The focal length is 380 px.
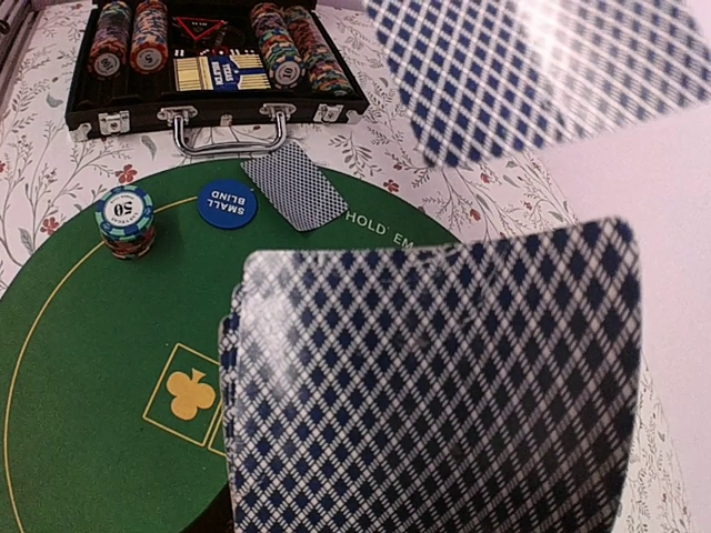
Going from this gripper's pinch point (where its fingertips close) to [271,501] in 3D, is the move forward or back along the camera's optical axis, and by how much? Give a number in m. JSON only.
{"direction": "back", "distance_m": 0.042}

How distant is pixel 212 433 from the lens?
20.8 cm

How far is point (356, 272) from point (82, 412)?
228mm

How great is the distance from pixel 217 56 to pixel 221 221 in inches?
7.69

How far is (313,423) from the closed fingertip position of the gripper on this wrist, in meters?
0.05

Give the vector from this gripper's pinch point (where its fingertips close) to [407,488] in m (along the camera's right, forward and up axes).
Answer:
(0.006, -0.042, 0.018)

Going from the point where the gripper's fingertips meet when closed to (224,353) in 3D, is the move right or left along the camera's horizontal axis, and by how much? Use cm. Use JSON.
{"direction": "left", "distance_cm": 2.4}

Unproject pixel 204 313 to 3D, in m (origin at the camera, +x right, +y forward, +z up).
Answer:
(-0.104, 0.243, -0.034)

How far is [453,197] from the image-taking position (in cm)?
40.5

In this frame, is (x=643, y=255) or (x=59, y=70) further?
(x=643, y=255)

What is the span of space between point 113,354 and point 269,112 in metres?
0.25

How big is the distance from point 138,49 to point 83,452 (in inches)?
13.60

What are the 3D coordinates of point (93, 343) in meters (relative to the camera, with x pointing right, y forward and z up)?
(-0.171, 0.201, -0.051)

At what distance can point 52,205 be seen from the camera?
226mm

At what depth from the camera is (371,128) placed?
0.41 meters

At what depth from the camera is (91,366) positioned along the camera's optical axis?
19.4 centimetres

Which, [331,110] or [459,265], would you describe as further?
[331,110]

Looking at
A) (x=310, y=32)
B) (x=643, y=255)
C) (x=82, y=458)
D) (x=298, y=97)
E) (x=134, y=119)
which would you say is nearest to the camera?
(x=82, y=458)

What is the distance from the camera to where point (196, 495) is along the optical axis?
0.19 meters

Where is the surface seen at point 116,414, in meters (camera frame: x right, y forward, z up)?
(-0.149, 0.188, -0.093)

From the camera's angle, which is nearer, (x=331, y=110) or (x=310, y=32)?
(x=331, y=110)

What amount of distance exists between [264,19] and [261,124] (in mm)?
148

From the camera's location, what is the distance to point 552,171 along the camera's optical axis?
53.5 centimetres

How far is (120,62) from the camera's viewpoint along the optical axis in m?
0.28

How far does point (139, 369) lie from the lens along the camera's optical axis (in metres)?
0.21

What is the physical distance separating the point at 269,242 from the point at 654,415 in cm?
55.3

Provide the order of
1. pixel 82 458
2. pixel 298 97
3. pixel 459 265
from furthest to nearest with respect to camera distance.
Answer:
pixel 298 97, pixel 82 458, pixel 459 265
